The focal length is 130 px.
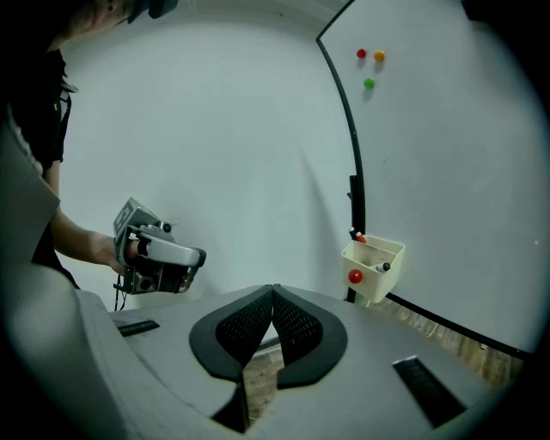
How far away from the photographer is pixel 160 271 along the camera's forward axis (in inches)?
5.71

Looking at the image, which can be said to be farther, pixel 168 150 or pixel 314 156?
pixel 314 156

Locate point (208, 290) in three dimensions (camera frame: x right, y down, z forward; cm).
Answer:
(-35.9, 38.5, 60.6)

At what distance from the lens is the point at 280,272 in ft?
2.49

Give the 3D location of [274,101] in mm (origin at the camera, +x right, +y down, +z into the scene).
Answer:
(-3, -726, 645)

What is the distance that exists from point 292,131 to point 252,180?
0.41 metres

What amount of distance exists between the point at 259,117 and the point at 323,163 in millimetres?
495

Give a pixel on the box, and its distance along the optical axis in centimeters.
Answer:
[378,291], 19.9 centimeters

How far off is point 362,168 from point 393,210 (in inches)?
5.20

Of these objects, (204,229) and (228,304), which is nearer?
(228,304)

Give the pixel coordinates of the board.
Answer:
[447,173]

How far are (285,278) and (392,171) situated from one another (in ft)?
2.48

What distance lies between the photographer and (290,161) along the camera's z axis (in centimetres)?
71.7

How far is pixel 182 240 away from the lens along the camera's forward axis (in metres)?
0.55

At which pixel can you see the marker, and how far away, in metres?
[382, 267], 0.188 metres

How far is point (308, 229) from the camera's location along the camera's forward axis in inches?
31.68

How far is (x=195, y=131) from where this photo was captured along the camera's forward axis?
0.52 metres

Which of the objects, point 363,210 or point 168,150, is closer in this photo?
point 363,210

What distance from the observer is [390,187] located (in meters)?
0.23

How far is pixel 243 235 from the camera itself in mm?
657
